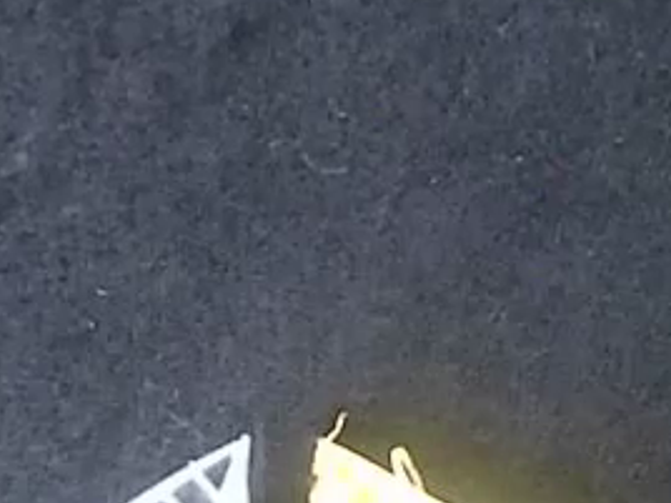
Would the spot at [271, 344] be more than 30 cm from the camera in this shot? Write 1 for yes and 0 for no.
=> 0
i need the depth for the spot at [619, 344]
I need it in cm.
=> Approximately 14.8 cm.
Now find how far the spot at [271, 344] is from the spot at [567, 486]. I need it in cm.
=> Just about 4.3 cm.
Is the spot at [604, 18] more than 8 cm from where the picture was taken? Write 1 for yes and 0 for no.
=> 1
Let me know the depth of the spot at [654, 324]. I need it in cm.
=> 14.8 cm from the camera.
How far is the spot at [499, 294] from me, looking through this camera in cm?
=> About 14.9 cm.
